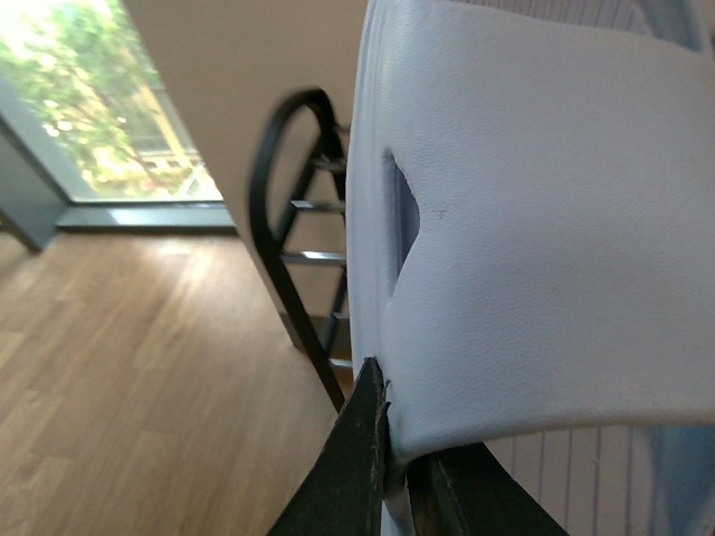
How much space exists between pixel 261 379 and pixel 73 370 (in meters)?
0.451

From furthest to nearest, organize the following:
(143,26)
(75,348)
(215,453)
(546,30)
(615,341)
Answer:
(75,348)
(215,453)
(143,26)
(546,30)
(615,341)

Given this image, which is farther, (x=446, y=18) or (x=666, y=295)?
(x=446, y=18)

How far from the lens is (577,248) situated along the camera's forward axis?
0.220ft

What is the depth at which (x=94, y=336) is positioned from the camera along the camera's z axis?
1039 millimetres

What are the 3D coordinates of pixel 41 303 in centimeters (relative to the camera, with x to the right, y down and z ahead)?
(-82.0, 7.9, 114.4)

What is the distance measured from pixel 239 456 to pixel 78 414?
0.378 meters

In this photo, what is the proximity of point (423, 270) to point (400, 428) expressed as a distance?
26mm

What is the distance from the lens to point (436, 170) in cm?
7.8

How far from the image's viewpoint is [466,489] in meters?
0.061

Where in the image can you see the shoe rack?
(294,223)

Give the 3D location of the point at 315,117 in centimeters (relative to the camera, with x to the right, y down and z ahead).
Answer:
(-4.0, -14.8, 42.2)

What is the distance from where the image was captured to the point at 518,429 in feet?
0.206

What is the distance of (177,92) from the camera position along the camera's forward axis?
0.497 meters

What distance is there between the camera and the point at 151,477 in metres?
0.784

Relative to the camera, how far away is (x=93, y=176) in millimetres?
1302

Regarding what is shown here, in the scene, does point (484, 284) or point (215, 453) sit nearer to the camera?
point (484, 284)

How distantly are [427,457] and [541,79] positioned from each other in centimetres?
7.1
